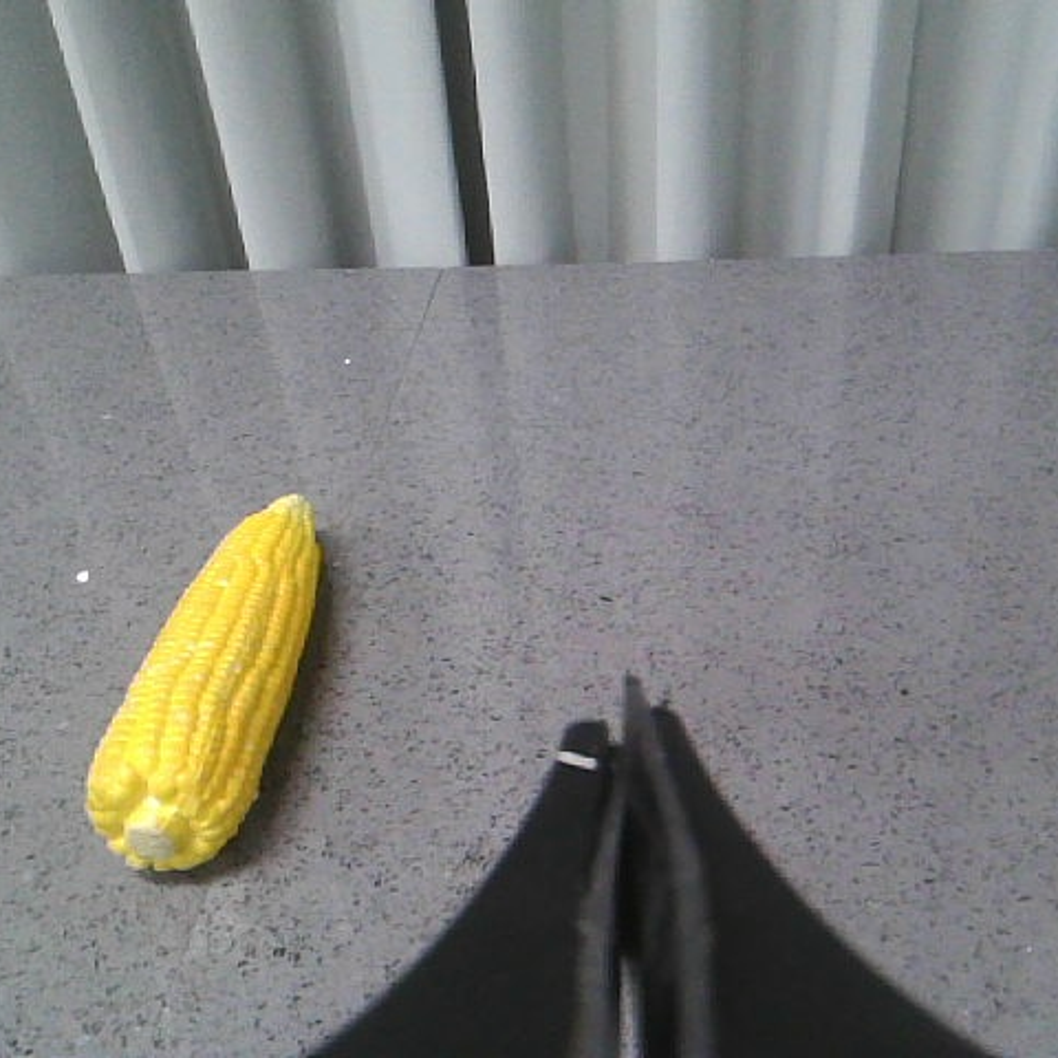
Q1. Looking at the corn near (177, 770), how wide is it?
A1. 4.8cm

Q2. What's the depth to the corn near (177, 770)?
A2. 33.1cm

